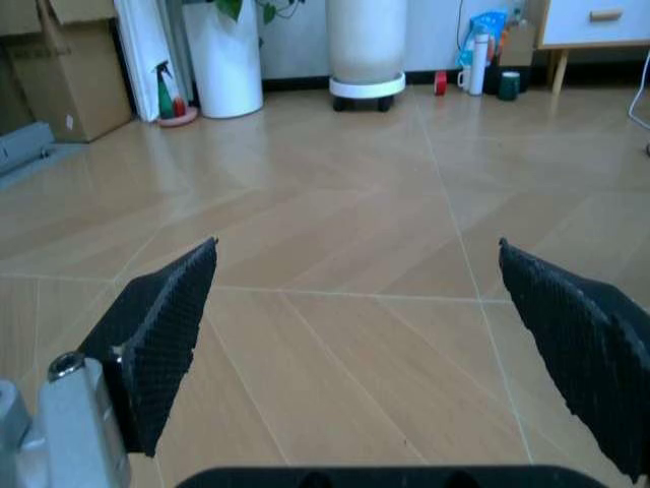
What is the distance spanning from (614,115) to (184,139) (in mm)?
1825

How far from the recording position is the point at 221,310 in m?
0.648

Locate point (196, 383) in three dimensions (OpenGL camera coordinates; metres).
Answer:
(-0.202, -0.167, -0.525)

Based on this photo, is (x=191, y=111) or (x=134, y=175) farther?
(x=191, y=111)

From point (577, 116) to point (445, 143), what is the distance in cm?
61.6

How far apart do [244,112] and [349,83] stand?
22.77 inches

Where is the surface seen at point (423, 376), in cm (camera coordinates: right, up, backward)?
(15.6, -15.2, -50.5)

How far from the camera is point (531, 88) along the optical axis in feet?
5.547

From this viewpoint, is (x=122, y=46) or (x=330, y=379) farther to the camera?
(x=122, y=46)

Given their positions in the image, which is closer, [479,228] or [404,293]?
[404,293]

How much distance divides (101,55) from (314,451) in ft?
6.084

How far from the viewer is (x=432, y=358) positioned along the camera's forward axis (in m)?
0.527

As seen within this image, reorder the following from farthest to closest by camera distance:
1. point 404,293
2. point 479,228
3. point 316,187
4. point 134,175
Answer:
point 134,175
point 316,187
point 479,228
point 404,293

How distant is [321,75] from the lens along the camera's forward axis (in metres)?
2.074

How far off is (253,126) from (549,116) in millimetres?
1307

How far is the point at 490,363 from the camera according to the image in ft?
1.681

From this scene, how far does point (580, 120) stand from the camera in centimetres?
128.9

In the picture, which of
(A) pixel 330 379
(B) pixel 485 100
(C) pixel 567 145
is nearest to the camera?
(A) pixel 330 379

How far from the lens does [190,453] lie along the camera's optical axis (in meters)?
0.441

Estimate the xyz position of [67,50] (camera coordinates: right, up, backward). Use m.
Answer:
(-1.140, 0.654, -1.450)

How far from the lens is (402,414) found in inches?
18.17

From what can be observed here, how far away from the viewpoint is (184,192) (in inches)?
42.57

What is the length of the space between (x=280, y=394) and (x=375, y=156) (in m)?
0.833
